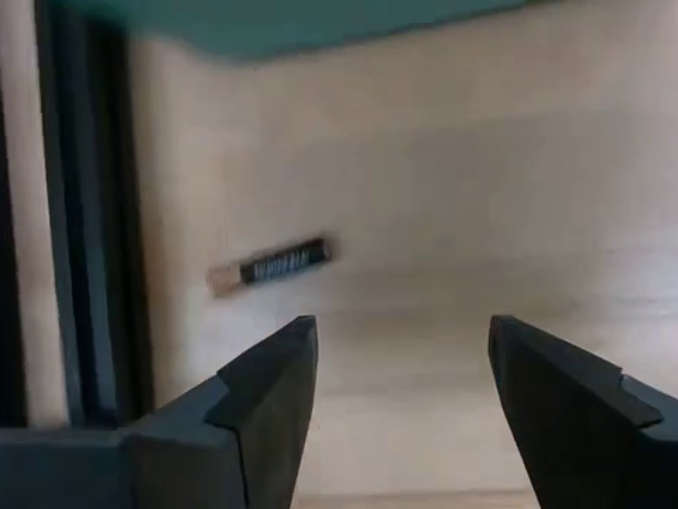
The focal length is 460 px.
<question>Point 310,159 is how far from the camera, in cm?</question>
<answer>16.3 cm</answer>
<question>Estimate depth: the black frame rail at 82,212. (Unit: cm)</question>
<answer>16.5 cm</answer>
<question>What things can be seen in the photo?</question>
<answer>A battery, gripper jaws, black rails, a green object and a pale tabletop</answer>
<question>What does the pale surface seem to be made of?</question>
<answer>Light wood or wood-look laminate</answer>
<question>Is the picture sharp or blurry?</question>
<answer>Somewhat blurry</answer>
